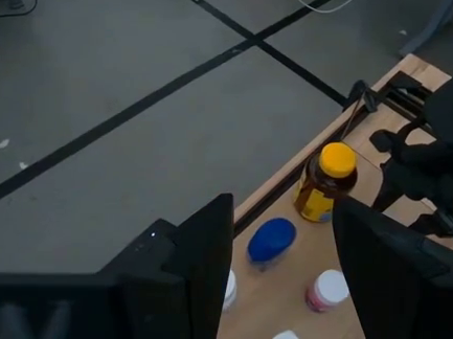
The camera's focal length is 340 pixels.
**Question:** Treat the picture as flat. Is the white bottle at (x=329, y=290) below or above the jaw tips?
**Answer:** Below

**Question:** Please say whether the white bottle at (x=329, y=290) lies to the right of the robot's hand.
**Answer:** Yes

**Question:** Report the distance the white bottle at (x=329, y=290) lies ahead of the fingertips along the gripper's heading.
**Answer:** Around 22.2 cm

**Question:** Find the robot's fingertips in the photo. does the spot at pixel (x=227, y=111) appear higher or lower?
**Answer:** Higher

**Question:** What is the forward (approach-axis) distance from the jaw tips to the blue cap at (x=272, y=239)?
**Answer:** Around 25.5 cm

